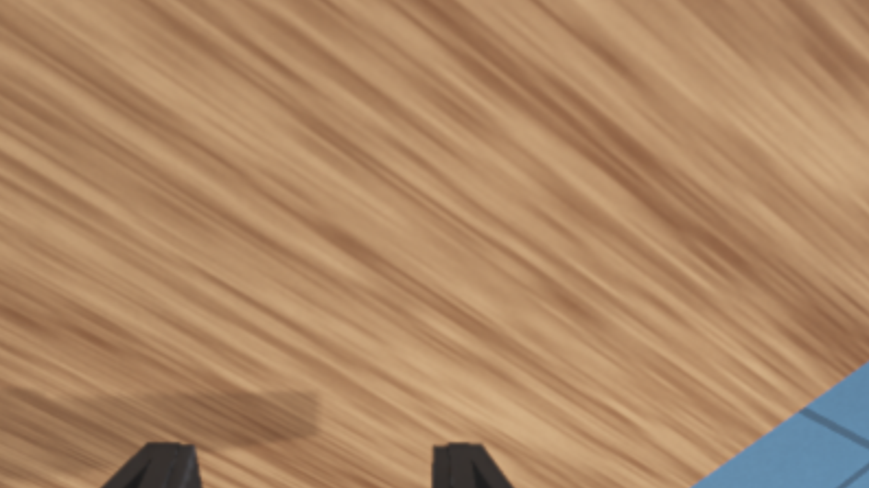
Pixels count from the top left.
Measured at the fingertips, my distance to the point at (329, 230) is 3.1 cm.
